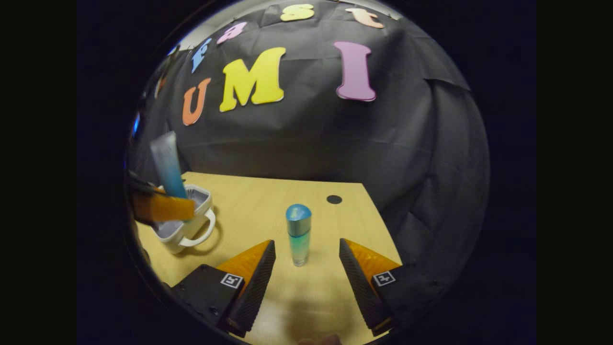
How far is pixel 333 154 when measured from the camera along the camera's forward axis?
26.56 inches

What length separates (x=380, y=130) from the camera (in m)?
0.590

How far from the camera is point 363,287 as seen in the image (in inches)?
2.80

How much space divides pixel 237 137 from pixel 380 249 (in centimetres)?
76.8

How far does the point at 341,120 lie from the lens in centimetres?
59.3

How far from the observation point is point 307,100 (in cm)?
56.8

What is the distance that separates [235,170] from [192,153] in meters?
0.325

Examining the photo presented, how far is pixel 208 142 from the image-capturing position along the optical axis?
0.712m

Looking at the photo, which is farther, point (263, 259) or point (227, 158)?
point (227, 158)

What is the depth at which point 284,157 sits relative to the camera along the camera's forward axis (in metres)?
0.714

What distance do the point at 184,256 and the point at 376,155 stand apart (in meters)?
0.829

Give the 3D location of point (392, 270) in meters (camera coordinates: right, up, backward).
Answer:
(0.055, -0.059, -0.073)

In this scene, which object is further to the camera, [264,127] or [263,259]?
[264,127]

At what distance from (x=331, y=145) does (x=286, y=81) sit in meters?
0.389

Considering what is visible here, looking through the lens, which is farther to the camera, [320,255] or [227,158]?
[227,158]

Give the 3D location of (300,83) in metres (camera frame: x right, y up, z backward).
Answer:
(-0.015, 0.495, -0.531)

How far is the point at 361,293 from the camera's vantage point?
72 mm
